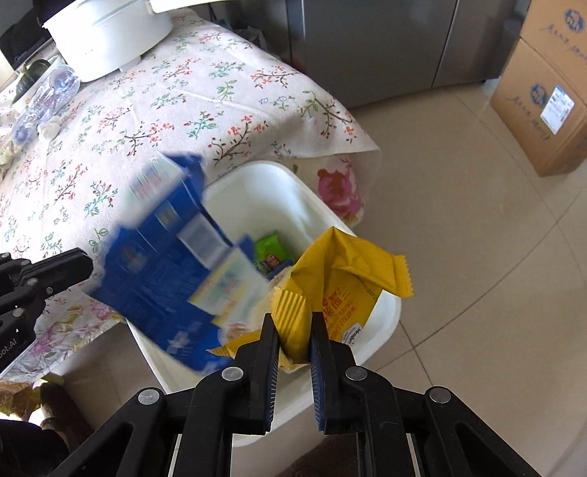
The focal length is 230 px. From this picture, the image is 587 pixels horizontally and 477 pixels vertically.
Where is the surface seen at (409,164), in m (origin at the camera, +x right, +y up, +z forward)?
(0.313, 0.213, 0.597)

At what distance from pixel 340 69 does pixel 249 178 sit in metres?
0.386

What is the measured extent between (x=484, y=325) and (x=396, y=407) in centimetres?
59.3

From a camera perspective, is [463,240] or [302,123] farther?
[463,240]

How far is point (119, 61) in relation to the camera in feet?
0.894

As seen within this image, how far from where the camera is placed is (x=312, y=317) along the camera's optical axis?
0.346 feet

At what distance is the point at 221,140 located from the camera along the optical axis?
219 mm

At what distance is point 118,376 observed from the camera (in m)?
0.413

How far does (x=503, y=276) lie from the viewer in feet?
1.566

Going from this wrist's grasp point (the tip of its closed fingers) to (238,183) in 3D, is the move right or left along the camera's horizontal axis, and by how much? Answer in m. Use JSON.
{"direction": "left", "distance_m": 0.059}

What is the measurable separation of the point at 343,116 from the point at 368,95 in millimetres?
410

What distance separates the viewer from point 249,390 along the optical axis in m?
0.071

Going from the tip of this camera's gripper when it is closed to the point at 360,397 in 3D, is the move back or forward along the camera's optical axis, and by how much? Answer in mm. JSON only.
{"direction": "back", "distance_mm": 64}

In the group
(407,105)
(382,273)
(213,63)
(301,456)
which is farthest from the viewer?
(407,105)

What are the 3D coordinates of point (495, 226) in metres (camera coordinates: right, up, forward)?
(0.569, 0.047, 0.530)

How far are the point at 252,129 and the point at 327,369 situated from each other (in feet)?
0.717

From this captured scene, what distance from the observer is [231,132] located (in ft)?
0.725

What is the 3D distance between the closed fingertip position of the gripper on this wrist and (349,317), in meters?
0.032

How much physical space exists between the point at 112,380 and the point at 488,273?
3.122ft

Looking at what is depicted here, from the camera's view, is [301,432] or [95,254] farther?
[301,432]

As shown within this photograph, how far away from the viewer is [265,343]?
91 millimetres

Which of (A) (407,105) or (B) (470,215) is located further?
(A) (407,105)

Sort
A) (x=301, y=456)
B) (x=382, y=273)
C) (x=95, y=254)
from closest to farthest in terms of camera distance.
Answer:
1. (x=382, y=273)
2. (x=95, y=254)
3. (x=301, y=456)

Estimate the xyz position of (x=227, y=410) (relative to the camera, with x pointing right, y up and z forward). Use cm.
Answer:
(-1.9, -5.0, 6.1)

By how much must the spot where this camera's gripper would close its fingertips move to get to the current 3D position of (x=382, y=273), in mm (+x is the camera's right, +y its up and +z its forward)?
(50, 20, 5)

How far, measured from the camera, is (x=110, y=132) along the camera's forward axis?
236mm

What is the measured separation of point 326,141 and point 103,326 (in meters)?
0.397
